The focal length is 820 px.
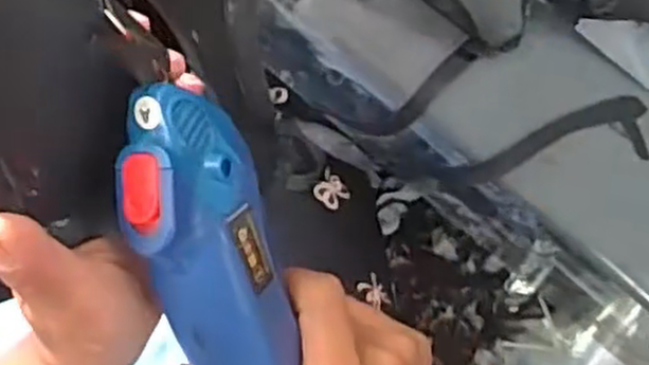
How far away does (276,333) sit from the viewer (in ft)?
0.947

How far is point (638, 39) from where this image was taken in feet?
1.441

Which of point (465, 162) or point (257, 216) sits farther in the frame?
point (465, 162)

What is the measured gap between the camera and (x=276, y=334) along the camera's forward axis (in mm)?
289

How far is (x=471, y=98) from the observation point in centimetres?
43.7

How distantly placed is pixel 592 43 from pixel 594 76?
0.017 meters

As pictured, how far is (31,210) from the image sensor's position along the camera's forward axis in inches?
9.49

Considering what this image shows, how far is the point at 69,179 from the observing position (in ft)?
0.834

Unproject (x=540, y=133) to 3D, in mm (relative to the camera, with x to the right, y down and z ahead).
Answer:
(113, -25, 443)

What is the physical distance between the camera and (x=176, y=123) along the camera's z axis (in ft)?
0.829

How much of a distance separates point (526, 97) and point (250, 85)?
0.159 metres

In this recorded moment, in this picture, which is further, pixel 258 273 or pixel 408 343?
pixel 408 343

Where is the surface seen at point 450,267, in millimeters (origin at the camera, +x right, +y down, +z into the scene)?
(168, 115, 1116)

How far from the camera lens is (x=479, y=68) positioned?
0.434 meters

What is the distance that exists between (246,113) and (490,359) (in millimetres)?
860

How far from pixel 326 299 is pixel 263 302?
0.097 ft

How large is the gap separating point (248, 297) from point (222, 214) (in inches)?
1.22

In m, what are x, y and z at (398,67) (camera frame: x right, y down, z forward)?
(0.037, -0.058, 0.424)

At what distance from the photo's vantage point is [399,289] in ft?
3.631

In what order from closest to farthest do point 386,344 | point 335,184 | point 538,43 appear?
point 386,344, point 538,43, point 335,184

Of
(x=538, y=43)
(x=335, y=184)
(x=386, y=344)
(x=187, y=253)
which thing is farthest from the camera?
(x=335, y=184)

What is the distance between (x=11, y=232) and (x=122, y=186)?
0.043 metres

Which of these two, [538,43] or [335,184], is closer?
[538,43]
